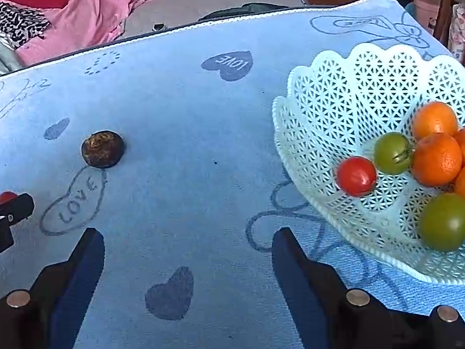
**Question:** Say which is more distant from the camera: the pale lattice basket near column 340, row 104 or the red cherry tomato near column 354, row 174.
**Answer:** The pale lattice basket.

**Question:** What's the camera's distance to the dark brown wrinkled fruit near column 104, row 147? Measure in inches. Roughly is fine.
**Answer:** 11 inches.

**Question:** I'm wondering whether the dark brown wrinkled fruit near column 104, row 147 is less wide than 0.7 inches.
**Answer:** No.

